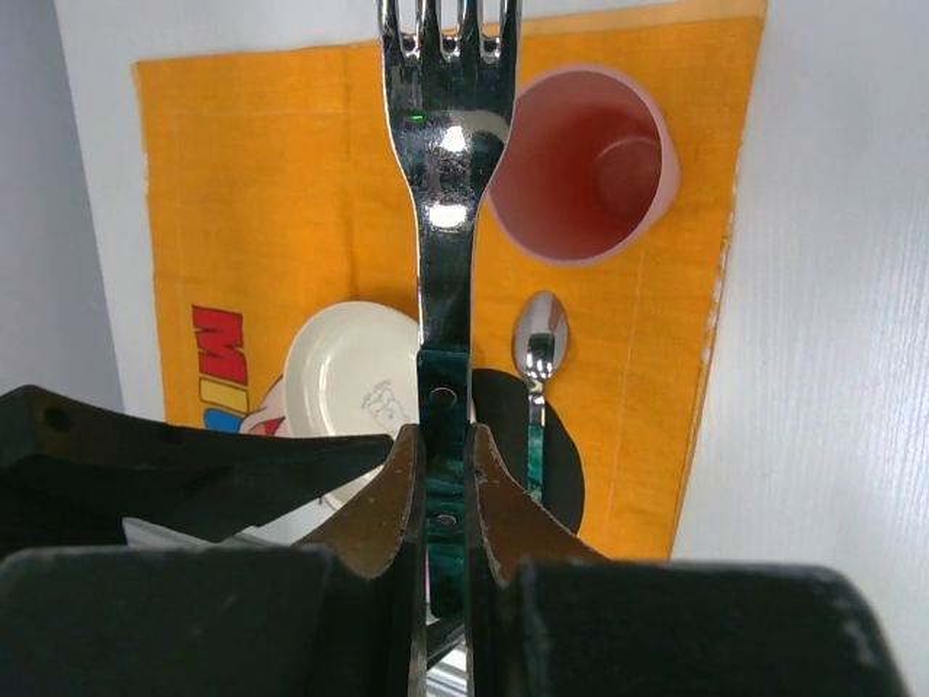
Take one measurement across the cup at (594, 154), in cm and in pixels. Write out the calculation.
True span ≈ 8.5 cm
Edge pixels: (560, 263), (620, 73)
Span in the image = √((620 − 560)² + (263 − 73)²) = 199 px
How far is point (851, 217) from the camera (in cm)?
31.2
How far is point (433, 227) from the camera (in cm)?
11.6
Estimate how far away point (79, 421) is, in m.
0.146
